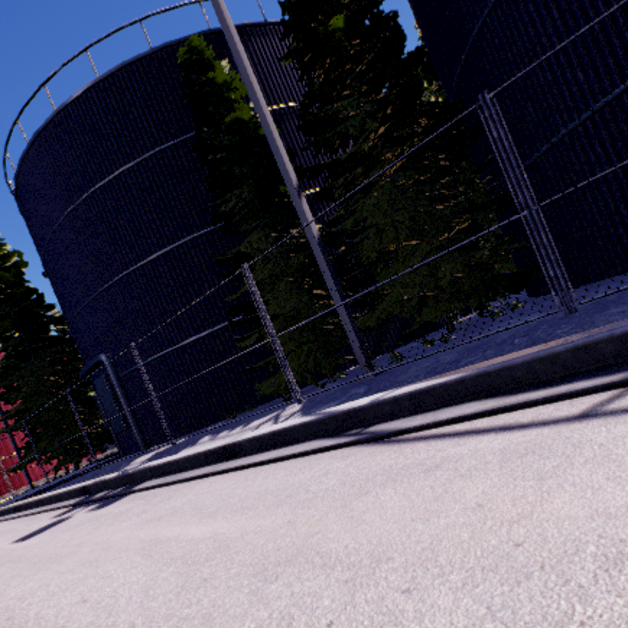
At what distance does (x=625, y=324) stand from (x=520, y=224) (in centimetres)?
979

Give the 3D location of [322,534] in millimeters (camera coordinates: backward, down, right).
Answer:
(-2284, 1158, 42)

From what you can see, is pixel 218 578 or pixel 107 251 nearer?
pixel 218 578

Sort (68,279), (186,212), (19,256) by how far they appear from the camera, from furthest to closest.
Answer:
(19,256) > (68,279) > (186,212)

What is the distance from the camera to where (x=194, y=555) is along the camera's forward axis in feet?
9.02

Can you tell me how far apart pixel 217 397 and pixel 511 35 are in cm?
1224

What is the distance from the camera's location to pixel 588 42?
8.69 metres

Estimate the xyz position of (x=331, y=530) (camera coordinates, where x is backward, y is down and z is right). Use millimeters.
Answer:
(-2299, 1141, 87)

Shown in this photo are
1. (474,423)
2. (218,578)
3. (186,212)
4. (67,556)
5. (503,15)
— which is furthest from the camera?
(186,212)

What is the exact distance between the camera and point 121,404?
16539mm

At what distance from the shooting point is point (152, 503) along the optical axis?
5277 millimetres

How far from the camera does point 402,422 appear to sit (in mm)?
3940

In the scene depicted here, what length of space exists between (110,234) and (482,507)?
1687cm

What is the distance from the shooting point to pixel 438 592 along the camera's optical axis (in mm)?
1428

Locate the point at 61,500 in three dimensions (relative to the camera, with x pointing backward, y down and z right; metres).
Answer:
(-9.80, 4.23, -5.73)

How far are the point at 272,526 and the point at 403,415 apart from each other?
1.85m

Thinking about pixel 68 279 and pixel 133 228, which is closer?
pixel 133 228

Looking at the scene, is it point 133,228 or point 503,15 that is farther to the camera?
point 133,228

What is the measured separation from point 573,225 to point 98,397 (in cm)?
1723

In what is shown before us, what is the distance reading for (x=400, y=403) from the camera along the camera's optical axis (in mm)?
4184

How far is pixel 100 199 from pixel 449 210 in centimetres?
1195

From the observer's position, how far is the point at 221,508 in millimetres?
3669

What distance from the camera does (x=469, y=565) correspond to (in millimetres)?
1520
